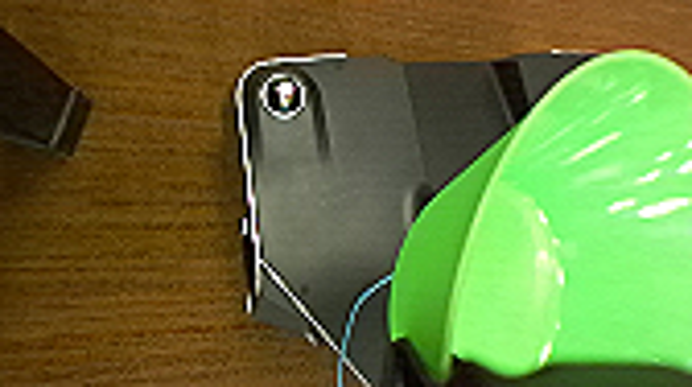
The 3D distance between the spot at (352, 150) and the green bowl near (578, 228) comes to 0.32 metres.
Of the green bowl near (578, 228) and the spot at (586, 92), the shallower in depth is the spot at (586, 92).
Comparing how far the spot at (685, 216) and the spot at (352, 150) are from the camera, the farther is the spot at (352, 150).
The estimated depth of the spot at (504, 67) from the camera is 0.60 metres.
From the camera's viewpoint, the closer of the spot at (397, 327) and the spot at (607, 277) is the spot at (397, 327).
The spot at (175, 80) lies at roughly 0.71 metres from the camera.
